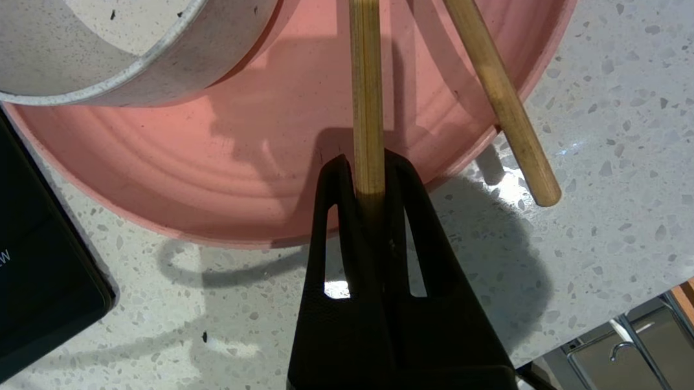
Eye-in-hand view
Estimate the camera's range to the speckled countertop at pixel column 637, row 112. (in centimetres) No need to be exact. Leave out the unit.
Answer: 15
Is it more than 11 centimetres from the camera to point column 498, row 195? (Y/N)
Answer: Y.
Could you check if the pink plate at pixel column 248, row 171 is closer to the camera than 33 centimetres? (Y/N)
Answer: Y.
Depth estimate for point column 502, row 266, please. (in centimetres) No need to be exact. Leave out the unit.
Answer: 16
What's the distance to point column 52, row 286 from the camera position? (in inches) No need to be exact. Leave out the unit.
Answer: 7
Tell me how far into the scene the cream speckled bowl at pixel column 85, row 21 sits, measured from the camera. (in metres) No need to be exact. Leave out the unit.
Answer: 0.16
